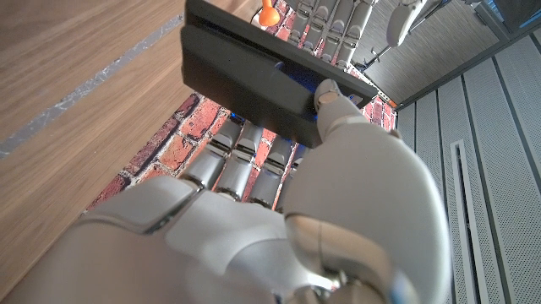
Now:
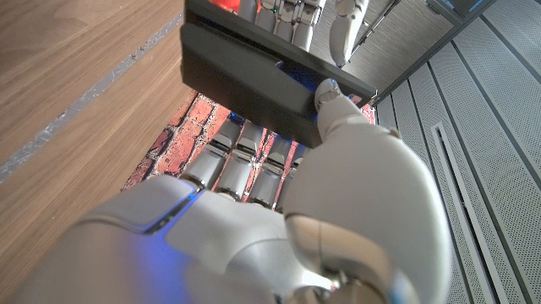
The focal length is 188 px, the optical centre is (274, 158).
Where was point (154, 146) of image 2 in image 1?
[181, 108]
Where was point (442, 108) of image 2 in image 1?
[467, 126]
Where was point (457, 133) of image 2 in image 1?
[477, 153]
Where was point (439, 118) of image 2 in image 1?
[462, 136]
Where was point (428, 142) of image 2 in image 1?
[444, 157]
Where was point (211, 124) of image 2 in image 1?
hidden
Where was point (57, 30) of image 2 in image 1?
out of view
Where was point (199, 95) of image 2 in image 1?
hidden
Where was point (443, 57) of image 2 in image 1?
[479, 73]
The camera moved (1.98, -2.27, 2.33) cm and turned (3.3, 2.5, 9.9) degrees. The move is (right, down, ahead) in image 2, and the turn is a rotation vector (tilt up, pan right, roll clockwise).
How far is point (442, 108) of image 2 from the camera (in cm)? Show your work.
Match in image 1: (467, 126)
Lens distortion: small
Corrected for the turn = (467, 126) rotated by (-3.3, -2.5, -9.9) degrees = (442, 108)
Shift in x = 442 - 442 = 0 px, too small to triangulate
Estimated depth ≈ 141.3 cm
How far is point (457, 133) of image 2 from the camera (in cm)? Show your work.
Match in image 1: (477, 153)
Lens distortion: small
Corrected for the turn = (477, 153) rotated by (-3.3, -2.5, -9.9) degrees = (456, 131)
Shift in y = 131 - 133 = -2 px, too small to triangulate
Estimated depth ≈ 125.2 cm
